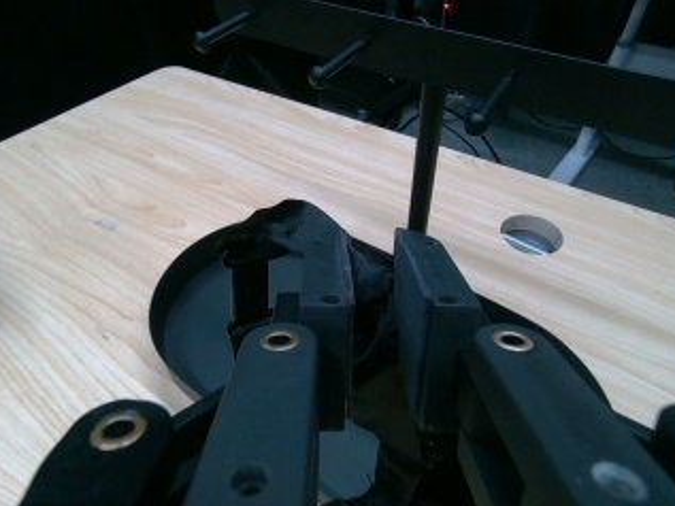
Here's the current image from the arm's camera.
Is the point at <118, 77> in front of the thin post located at <426, 158>, as seen from the camera?
a: No
b: Yes
a: No
Has the point at <482, 249> got more than 0.5 m of space between it and the camera?
a: Yes
b: No
b: No
Which lies at a shorter distance from the camera: the point at <243, 47> or the point at <88, 222>?
a: the point at <243, 47>
b: the point at <88, 222>
b: the point at <88, 222>
Depth to the point at <488, 353>, please.
a: 0.099 m
b: 0.067 m
c: 0.214 m
d: 0.145 m
b: 0.067 m
What depth does the camera see the point at <226, 158> at?
a: 0.279 m
b: 0.828 m
c: 0.480 m
d: 0.162 m
c: 0.480 m
How far into the scene is the point at <303, 77>, counting from the camera?
a: 5.414 m
b: 1.602 m
c: 2.945 m
b: 1.602 m
What distance is there between the point at <482, 249> and the thin post located at <426, 158>?
a: 0.798 m
b: 0.161 m
c: 0.468 m
d: 0.275 m
b: 0.161 m
